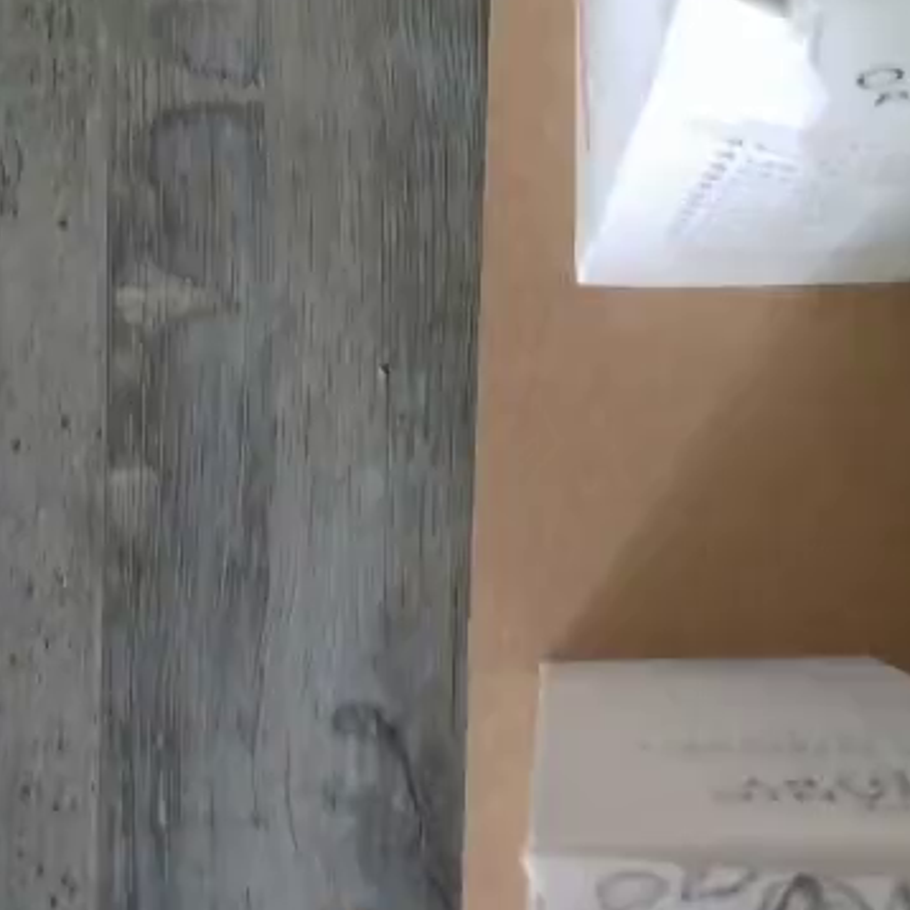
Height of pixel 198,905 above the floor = 0.0 centimetres
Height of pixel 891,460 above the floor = 7.6 centimetres
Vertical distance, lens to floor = 37.8 centimetres
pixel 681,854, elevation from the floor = 25.6 centimetres
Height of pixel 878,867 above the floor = 25.9 centimetres
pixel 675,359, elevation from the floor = 7.3 centimetres
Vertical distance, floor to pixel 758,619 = 7.4 centimetres
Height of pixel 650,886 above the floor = 25.8 centimetres
